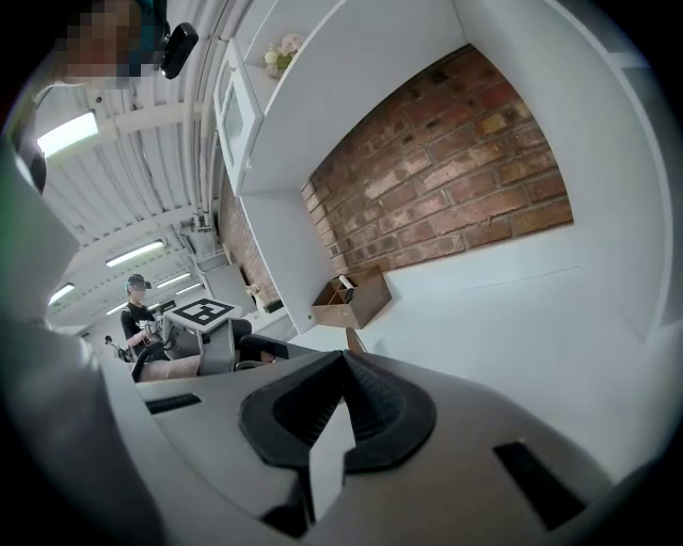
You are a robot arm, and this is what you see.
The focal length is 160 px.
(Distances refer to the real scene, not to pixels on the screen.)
Measured point to point, point [195, 223] and point [432, 224] are 363.3 cm apart.
The 3D distance between point [476, 240] and point [211, 260] comes to 370.1 cm.
The camera sees point [476, 240] at a depth of 33.3 cm.
